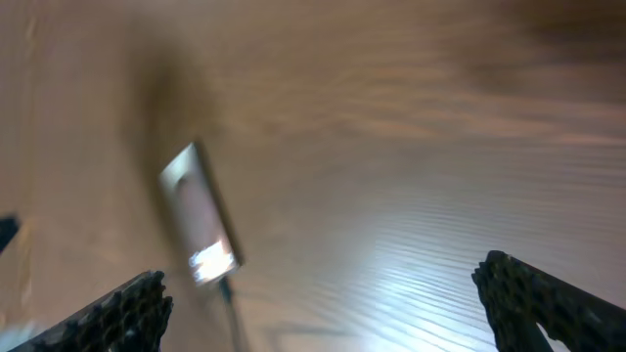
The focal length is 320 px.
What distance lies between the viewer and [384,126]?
0.270 m

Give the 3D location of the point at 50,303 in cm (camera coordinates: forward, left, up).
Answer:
(63.4, 52.4, -26.1)

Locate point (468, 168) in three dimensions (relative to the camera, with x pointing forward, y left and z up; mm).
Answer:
(237, -118, 4)

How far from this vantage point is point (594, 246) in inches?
7.85

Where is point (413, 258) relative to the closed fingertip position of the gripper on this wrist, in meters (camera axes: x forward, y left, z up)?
(0.164, -0.084, -0.034)

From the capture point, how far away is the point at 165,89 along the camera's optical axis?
0.428 meters

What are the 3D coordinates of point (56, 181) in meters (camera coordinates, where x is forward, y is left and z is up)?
(0.612, 0.495, -0.013)

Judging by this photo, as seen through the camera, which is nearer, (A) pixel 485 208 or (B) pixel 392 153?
(A) pixel 485 208

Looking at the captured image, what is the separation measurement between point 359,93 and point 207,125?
0.649 feet

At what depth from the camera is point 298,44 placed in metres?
0.315

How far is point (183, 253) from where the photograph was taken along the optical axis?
41.1cm

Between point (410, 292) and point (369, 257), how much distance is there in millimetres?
43

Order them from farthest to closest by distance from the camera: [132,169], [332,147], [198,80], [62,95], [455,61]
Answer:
1. [62,95]
2. [132,169]
3. [198,80]
4. [332,147]
5. [455,61]

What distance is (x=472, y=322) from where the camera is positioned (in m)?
0.236

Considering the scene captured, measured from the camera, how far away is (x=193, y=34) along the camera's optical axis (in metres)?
0.399

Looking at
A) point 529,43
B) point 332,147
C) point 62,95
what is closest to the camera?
point 529,43

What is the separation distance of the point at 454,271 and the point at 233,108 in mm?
277

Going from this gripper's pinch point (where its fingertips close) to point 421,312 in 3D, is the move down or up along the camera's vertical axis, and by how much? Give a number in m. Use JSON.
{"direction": "down", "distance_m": 0.077}

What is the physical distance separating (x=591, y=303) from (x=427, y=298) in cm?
20.5

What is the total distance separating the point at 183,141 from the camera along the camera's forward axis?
1.342 ft

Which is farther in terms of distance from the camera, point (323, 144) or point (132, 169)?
point (132, 169)

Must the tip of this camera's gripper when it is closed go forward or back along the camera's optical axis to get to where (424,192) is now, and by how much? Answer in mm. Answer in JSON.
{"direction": "forward", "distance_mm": 159}

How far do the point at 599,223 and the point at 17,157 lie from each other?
3.220ft

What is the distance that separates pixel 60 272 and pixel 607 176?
0.809m

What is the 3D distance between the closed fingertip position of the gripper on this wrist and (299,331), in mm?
255

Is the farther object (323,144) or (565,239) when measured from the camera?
(323,144)

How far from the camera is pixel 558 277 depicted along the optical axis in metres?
0.209
